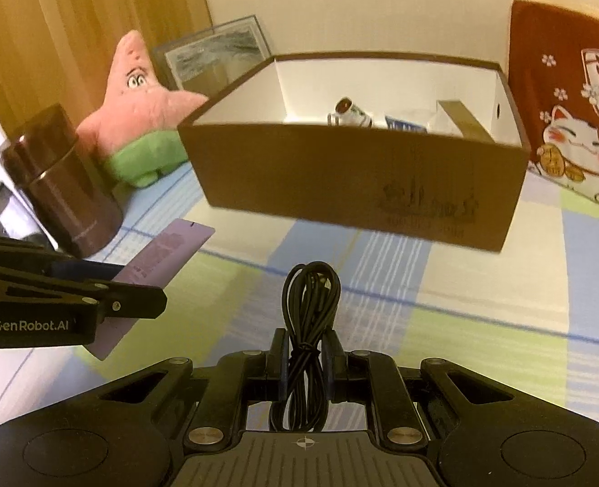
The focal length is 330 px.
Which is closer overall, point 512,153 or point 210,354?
point 512,153

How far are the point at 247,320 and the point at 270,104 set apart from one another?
354mm

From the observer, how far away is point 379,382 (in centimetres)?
7.9

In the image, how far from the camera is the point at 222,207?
1.339ft

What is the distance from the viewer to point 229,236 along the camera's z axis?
14.68 inches

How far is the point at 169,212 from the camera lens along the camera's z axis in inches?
16.90

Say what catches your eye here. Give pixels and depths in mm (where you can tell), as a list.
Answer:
- red cat cushion (591, 115)
- dark brown canister (65, 188): 336 mm
- coiled black cable (310, 306)

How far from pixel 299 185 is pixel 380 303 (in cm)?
13.8

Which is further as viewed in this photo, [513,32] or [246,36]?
[246,36]

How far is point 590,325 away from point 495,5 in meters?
0.508

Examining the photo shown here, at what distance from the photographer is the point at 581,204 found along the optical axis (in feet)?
1.013

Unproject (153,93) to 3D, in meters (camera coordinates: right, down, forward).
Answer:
(-0.212, -0.218, 0.425)

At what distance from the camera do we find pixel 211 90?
588mm

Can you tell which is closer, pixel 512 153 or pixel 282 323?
pixel 512 153

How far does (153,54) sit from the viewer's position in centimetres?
51.0

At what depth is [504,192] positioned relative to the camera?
0.241m

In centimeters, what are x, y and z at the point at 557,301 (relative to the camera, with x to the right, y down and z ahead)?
(23.4, 5.0, 24.0)

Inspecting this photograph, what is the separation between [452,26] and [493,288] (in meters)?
0.468
